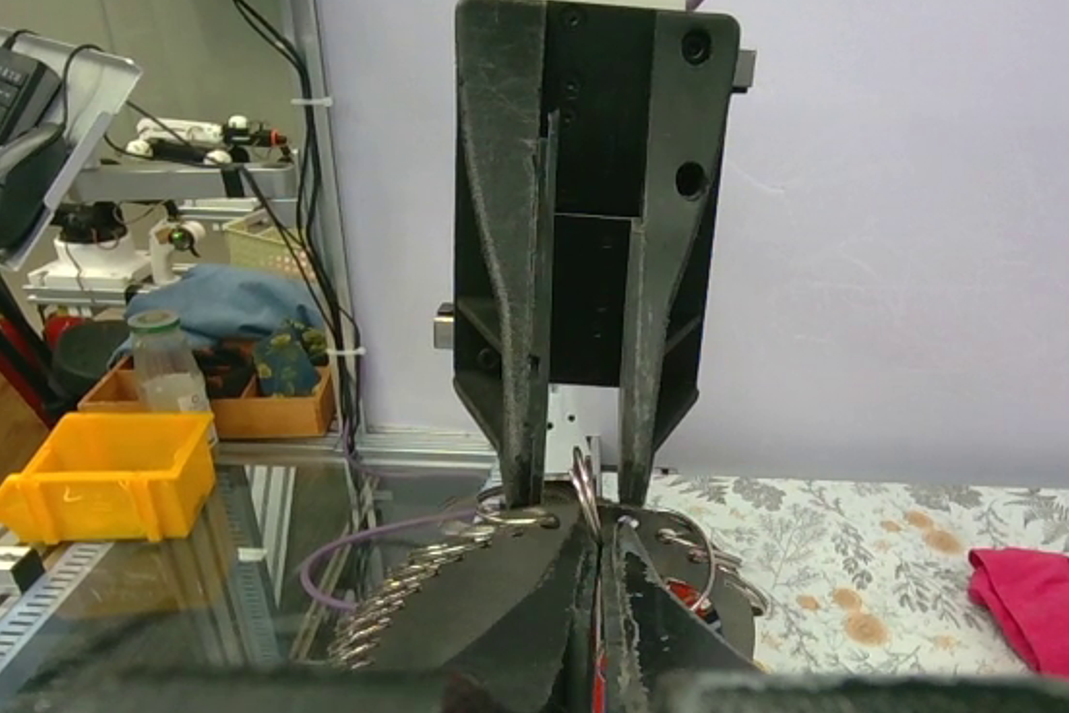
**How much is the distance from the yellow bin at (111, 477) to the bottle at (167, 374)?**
About 14.8 cm

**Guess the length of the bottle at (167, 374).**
About 10.5 cm

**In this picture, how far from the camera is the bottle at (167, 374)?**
About 77.7 cm

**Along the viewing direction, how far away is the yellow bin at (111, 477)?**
About 67.0 cm

